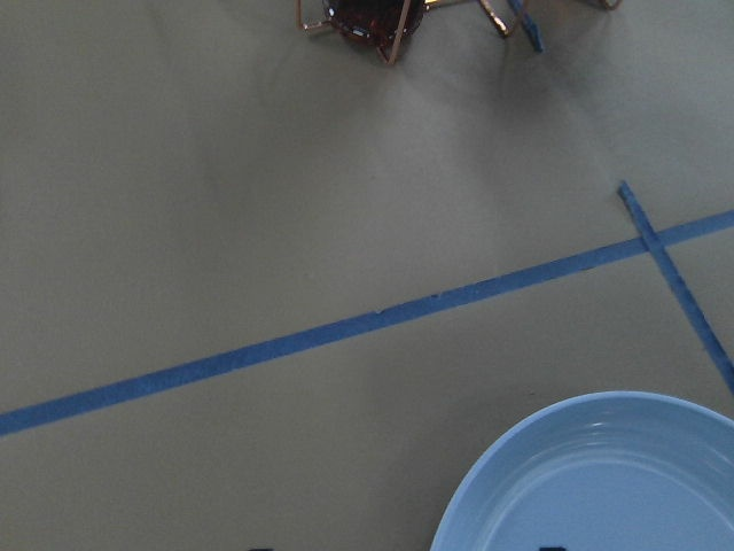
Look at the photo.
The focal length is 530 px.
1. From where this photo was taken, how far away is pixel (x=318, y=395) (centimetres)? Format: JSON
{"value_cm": 25.1}
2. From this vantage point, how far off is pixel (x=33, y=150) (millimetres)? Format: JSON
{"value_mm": 283}
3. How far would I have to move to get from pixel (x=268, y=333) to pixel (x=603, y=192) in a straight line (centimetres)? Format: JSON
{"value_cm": 20.9}
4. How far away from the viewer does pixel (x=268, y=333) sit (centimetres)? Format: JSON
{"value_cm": 25.9}
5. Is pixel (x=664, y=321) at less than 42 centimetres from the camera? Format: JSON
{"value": true}
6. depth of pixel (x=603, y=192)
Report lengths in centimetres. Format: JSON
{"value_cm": 31.3}
